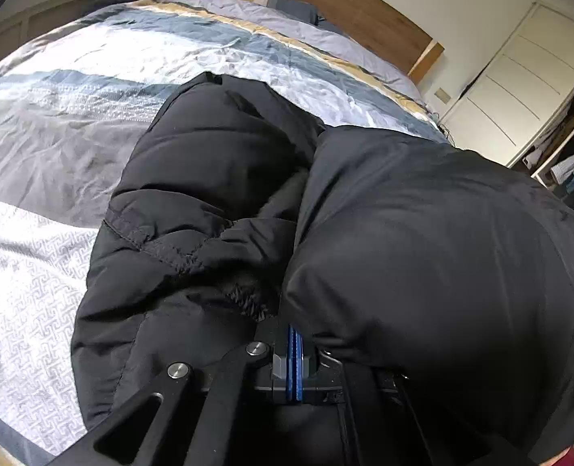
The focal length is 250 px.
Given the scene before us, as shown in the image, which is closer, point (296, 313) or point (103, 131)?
point (296, 313)

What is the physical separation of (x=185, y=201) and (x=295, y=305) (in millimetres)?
70

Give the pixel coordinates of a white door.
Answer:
(518, 89)

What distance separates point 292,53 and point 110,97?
665 mm

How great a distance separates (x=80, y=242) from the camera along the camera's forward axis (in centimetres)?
13.9

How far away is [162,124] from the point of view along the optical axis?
0.128 meters

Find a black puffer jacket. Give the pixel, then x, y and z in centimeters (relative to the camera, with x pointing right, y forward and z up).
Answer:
[215, 186], at (-3.6, 11.8, 2.3)

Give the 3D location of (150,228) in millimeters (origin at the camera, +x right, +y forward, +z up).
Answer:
(-62, 101, 2)

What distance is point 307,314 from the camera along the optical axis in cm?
8.0

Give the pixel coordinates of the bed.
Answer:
[65, 93]

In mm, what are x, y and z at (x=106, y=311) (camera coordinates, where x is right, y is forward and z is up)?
(-77, 82, -33)

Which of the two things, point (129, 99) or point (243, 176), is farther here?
point (129, 99)

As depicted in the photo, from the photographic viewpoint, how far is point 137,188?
11.2cm

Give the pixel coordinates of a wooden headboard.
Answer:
(328,4)

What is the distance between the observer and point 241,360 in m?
0.069

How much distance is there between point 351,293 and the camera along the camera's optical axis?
0.072 m

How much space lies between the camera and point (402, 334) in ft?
0.205

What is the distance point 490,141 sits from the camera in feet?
4.162

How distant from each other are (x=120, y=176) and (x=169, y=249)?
14.7cm

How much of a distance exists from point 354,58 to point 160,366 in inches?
54.98

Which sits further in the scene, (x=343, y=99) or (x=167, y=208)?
(x=343, y=99)
